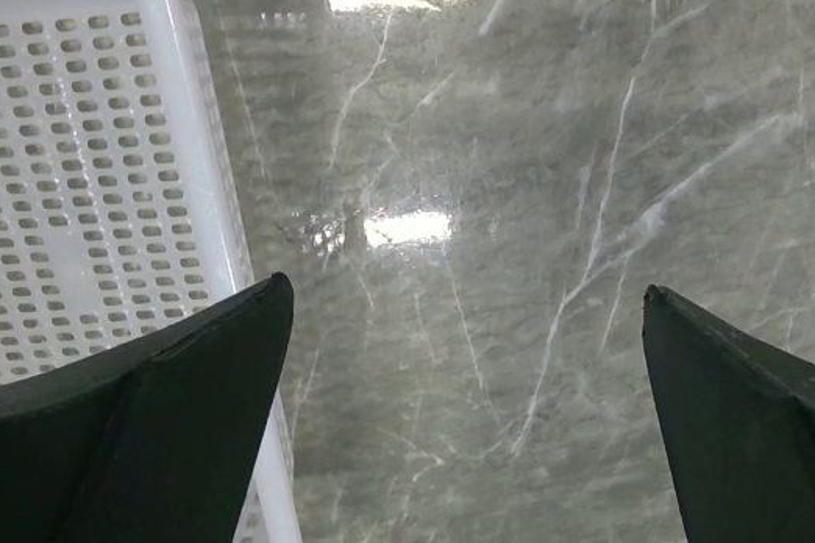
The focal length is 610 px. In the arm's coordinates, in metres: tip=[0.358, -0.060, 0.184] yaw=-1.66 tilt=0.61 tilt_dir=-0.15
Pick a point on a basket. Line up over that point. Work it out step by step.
Basket: pixel (119, 237)
Going straight down, the gripper lands at: (469, 165)
Error right in the image ≈ -0.184 m
Error up in the image ≈ -0.038 m
Image right, in the arm's axes = (cos(yaw), sin(yaw)) = (cos(-1.66), sin(-1.66)) = (-0.089, -0.996)
Image up, in the arm's axes = (-sin(yaw), cos(yaw)) = (0.996, -0.089)
Move = error right × image right + error up × image up = -0.184 × (-0.089, -0.996) + (-0.038) × (0.996, -0.089) = (-0.021, 0.187) m
Target = tip + move = (0.358, -0.060) + (-0.021, 0.187) = (0.337, 0.127) m
Distance to move = √((-0.021)² + 0.187²) = 0.188 m
Lined up before moving (within 0.02 m)? 0.188 ≥ 0.02, so no
